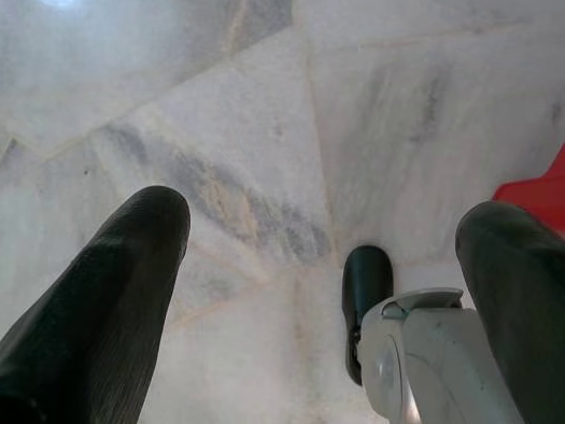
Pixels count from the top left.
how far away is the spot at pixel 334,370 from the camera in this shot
63.5 centimeters

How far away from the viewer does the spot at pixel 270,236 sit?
63.6 centimeters

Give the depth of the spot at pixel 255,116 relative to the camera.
62.9 centimeters

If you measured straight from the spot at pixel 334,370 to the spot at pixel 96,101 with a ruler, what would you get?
53.3 centimeters

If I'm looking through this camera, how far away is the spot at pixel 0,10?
66.5 centimeters

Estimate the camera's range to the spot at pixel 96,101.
65.4 centimeters

